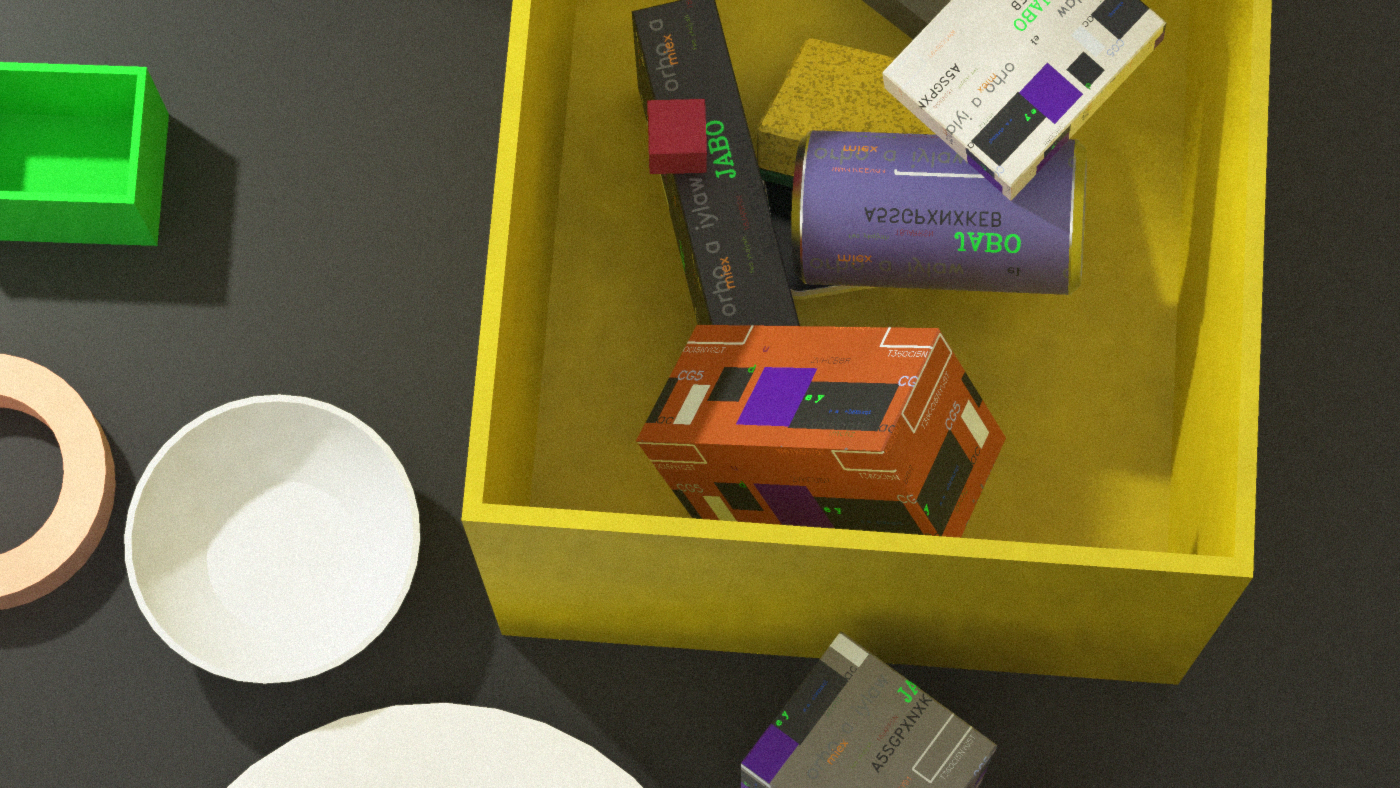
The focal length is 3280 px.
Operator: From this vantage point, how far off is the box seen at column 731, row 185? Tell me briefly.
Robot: That's 1.41 m.
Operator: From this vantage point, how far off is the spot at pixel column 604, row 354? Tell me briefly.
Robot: That's 1.49 m.
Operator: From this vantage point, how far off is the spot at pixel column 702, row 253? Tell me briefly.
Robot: That's 1.40 m.
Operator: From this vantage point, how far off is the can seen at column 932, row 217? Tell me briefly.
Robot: That's 1.37 m.
